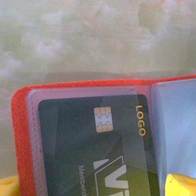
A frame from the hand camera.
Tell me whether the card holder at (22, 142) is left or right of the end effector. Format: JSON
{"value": "left"}
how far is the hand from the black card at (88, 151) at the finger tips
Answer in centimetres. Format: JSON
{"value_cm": 2.2}
